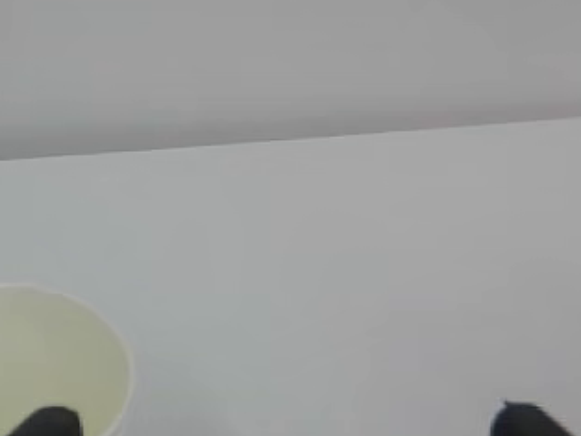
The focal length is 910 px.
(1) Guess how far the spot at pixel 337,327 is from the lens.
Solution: 38.5 cm
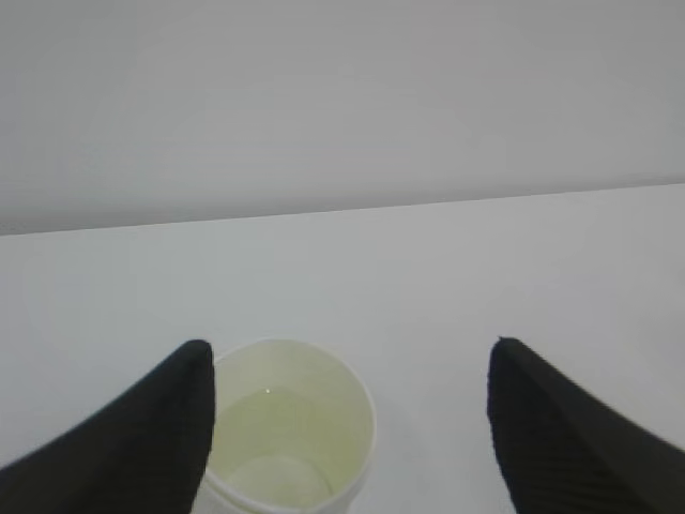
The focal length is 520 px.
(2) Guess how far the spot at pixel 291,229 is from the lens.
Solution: 45.0 cm
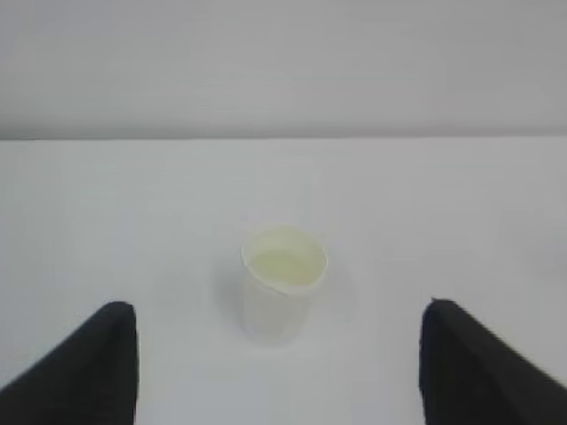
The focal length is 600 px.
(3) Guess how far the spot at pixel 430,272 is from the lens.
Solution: 58.1 cm
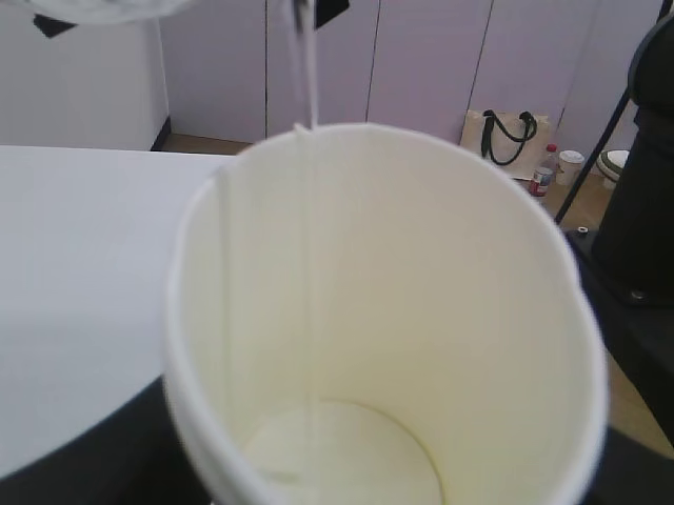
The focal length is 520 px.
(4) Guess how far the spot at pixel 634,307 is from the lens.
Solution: 28.4 cm
